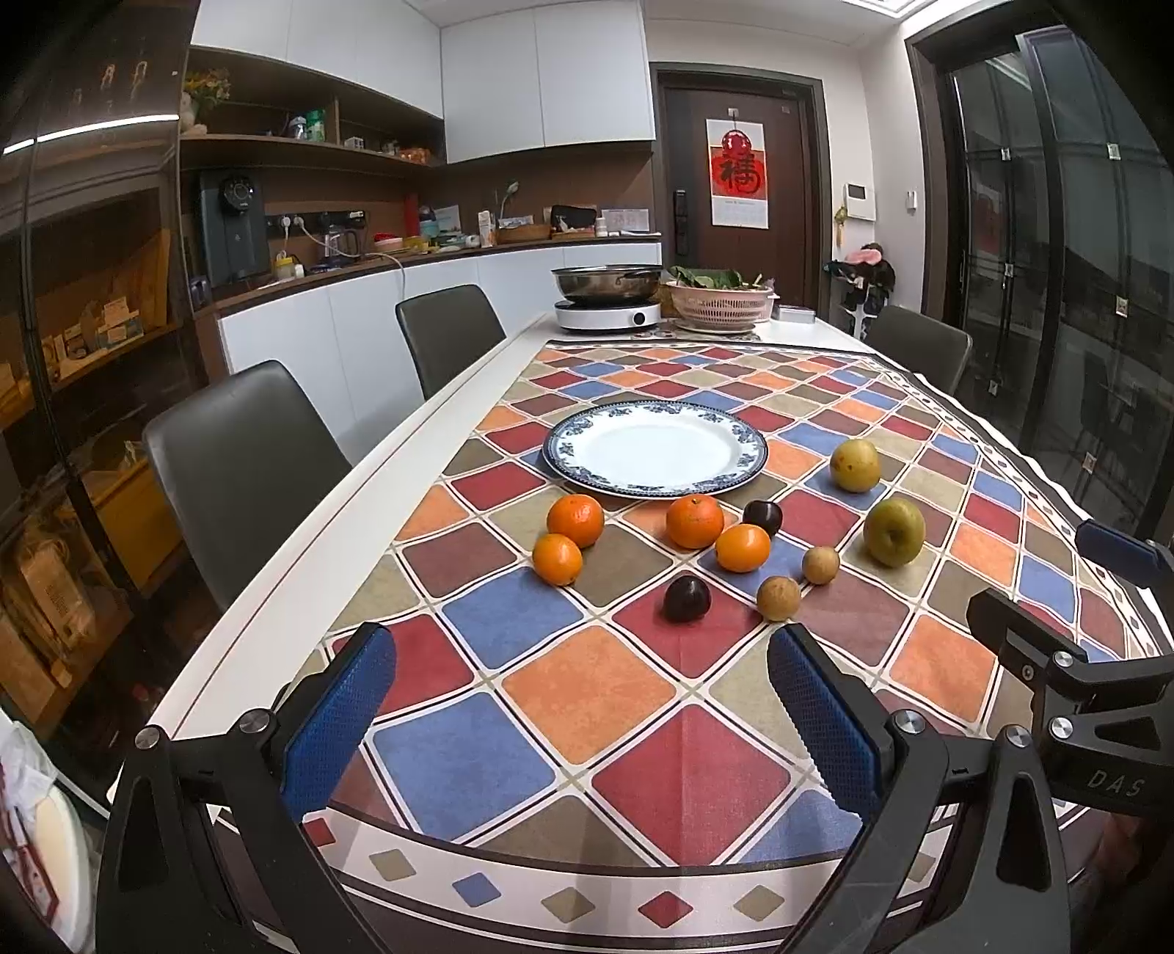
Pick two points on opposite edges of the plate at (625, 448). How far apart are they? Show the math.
Actual size ~ 21.7 cm
Opposite edges: (544, 449), (767, 449)
Apparent size = 767 - 544 = 223 px
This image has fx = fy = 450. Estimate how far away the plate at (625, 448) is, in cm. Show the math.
Distance from the camera = focal length * actual size / apparent size = 450 * 21.7 / 223 = 43.8 cm
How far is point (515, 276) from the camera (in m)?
2.002
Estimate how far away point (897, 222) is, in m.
1.542
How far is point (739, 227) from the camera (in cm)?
210.3
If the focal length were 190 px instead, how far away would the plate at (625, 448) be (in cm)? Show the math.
Distance from the camera = focal length * actual size / apparent size = 190 * 21.7 / 223 = 18.5 cm
